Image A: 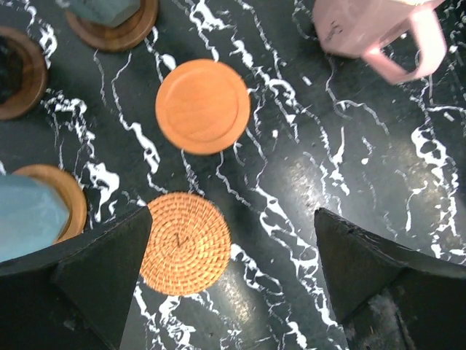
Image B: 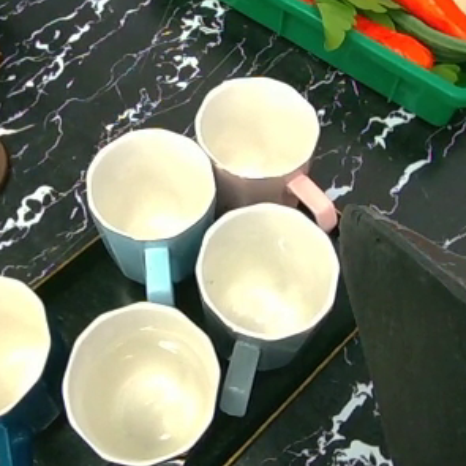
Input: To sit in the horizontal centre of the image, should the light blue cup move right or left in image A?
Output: Right
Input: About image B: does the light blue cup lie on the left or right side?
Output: Left
